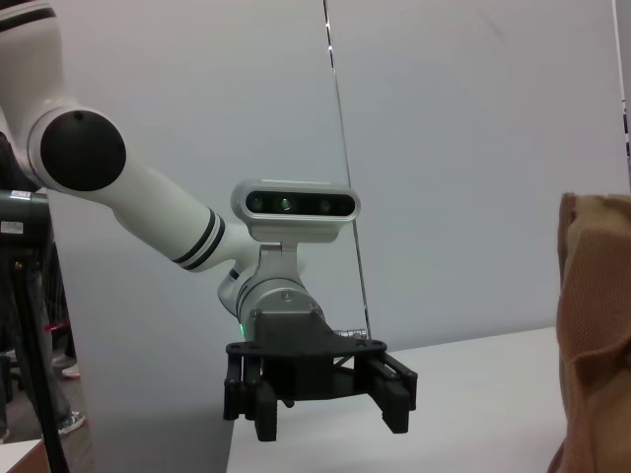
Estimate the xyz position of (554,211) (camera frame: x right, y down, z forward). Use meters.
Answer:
(0.357, -0.041, 0.923)

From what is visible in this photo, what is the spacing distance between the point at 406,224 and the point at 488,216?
0.417 ft

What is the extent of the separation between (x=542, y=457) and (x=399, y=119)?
499 millimetres

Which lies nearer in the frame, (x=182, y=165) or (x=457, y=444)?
(x=457, y=444)

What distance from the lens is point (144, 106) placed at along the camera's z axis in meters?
0.84

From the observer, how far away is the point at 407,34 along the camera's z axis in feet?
2.85

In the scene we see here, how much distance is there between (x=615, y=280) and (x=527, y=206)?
64.6 centimetres

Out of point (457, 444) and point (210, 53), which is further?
point (210, 53)

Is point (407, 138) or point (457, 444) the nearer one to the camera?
point (457, 444)

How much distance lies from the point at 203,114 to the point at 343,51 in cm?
22.0

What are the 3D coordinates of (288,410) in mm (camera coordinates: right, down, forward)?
(-43, 220, 762)

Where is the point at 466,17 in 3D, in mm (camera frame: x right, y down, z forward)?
(211, -322, 877)

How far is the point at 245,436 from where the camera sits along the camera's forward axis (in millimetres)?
710

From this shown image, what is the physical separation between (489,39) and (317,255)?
40.5 cm

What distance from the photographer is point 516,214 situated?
3.007 ft

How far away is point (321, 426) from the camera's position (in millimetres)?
707

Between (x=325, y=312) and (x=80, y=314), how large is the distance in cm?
35.3

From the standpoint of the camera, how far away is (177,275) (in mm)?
867

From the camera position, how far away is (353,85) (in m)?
0.87

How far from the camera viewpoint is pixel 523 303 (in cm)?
93.2

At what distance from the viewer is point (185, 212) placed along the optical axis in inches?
21.72
